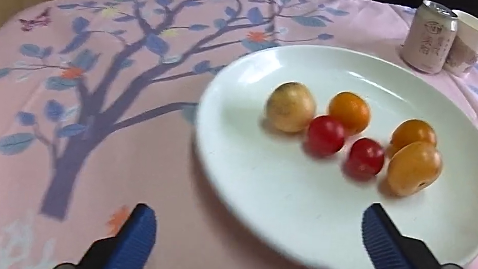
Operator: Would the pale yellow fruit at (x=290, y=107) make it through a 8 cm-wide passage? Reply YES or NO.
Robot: YES
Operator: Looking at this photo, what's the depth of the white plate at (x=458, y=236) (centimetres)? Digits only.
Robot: 18.4
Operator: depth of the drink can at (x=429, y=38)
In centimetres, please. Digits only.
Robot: 35.8
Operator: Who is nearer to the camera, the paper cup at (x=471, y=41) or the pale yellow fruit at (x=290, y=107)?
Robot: pale yellow fruit
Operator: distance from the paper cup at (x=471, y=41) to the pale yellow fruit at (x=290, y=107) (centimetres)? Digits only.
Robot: 31.5
